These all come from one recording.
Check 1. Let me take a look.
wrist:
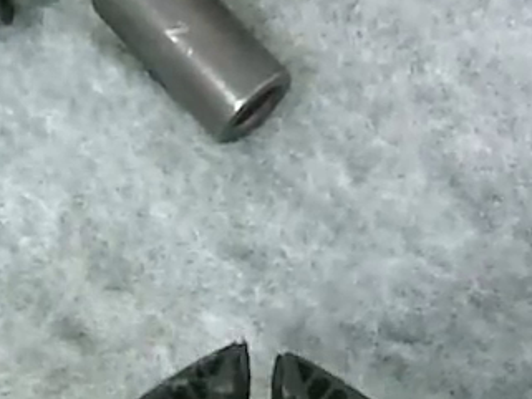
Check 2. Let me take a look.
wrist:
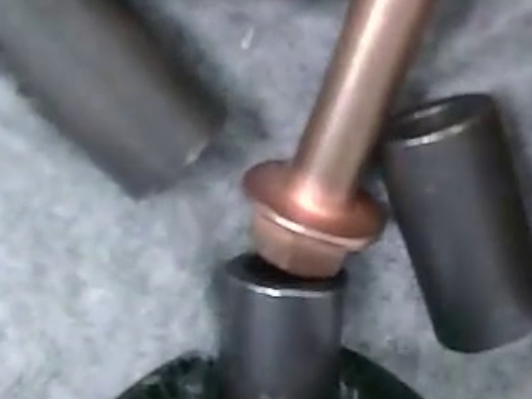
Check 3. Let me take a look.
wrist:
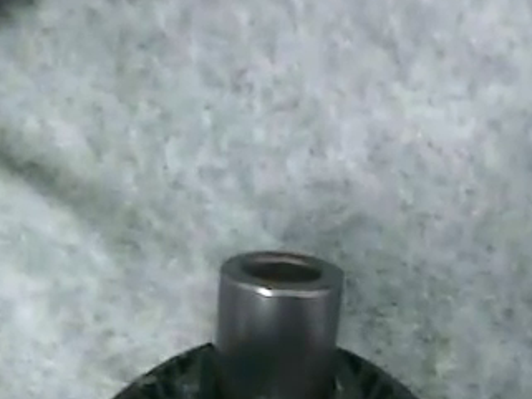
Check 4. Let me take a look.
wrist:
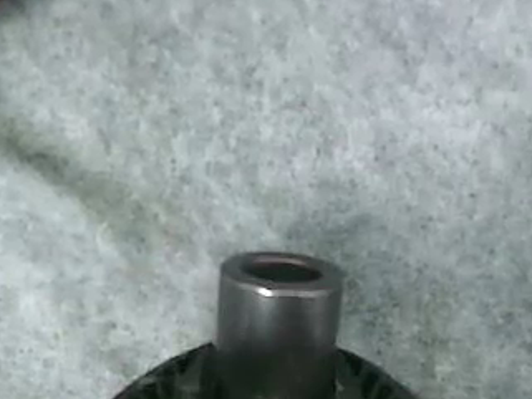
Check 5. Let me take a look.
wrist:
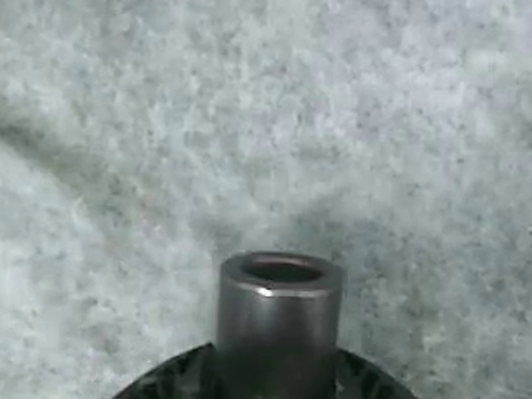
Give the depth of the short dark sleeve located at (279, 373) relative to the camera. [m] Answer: About 0.108m.
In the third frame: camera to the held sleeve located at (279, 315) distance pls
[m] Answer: 0.106m.
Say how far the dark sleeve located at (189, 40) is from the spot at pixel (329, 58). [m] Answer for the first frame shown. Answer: Best guess: 0.029m.
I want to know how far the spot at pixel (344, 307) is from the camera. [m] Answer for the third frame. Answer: Roughly 0.127m from the viewpoint.
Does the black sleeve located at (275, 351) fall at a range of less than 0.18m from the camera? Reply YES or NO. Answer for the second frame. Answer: YES
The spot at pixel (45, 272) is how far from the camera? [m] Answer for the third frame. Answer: It's roughly 0.126m from the lens.
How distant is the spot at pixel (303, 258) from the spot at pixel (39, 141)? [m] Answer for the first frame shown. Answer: approx 0.054m
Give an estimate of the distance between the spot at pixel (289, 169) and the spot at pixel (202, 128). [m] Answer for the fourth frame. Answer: Roughly 0.016m in a straight line.
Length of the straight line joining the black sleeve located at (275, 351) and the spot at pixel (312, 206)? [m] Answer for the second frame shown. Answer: Around 0.021m.
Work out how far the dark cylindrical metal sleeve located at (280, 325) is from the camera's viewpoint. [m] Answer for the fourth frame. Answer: Estimated at 0.106m.
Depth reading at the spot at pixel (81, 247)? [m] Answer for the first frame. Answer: Maybe 0.140m.
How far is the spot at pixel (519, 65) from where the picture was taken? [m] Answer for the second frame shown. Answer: About 0.113m from the camera.
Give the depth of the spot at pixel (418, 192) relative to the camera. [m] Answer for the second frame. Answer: 0.104m, roughly.
